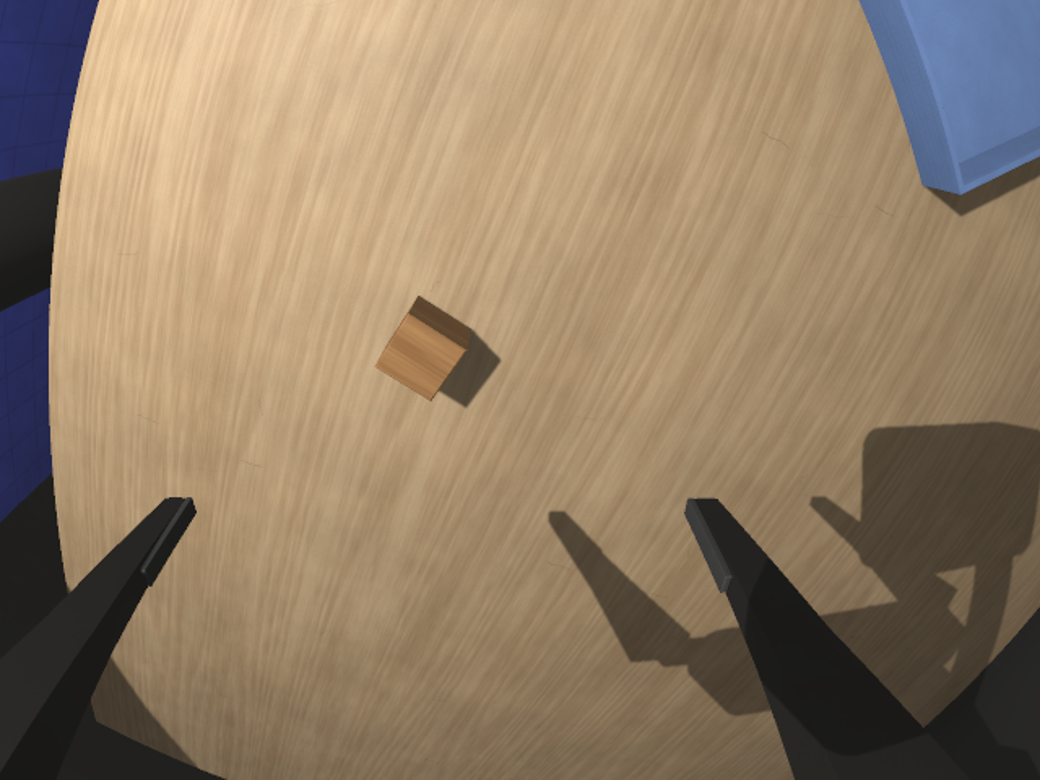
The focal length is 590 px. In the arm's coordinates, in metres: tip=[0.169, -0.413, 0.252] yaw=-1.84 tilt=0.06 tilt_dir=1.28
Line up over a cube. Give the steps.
Cube: at (424, 348)
Where the gripper would land: (480, 287)
Error right in the image ≈ -0.022 m
Error up in the image ≈ -0.018 m
Image right, in the arm's axes = (cos(yaw), sin(yaw)) = (cos(-1.84), sin(-1.84)) = (-0.266, -0.964)
Image up, in the arm's axes = (-sin(yaw), cos(yaw)) = (0.964, -0.266)
Move = error right × image right + error up × image up = -0.022 × (-0.266, -0.964) + (-0.018) × (0.964, -0.266) = (-0.011, 0.026) m
Target = tip + move = (0.169, -0.413) + (-0.011, 0.026) = (0.158, -0.387) m
Distance to move = √((-0.011)² + 0.026²) = 0.028 m
Already lined up (within 0.02 m)? 0.028 ≥ 0.02, so no
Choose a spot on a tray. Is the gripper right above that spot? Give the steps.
Tray: at (996, 80)
Where the gripper would land: (480, 287)
Error right in the image ≈ 0.268 m
Error up in the image ≈ 0.131 m
Image right, in the arm's axes = (cos(yaw), sin(yaw)) = (cos(-1.84), sin(-1.84)) = (-0.266, -0.964)
Image up, in the arm's axes = (-sin(yaw), cos(yaw)) = (0.964, -0.266)
Move = error right × image right + error up × image up = 0.268 × (-0.266, -0.964) + 0.131 × (0.964, -0.266) = (0.055, -0.293) m
Target = tip + move = (0.169, -0.413) + (0.055, -0.293) = (0.224, -0.706) m
Distance to move = √(0.055² + (-0.293)²) = 0.298 m
Lined up (within 0.02 m)? 0.298 ≥ 0.02, so no
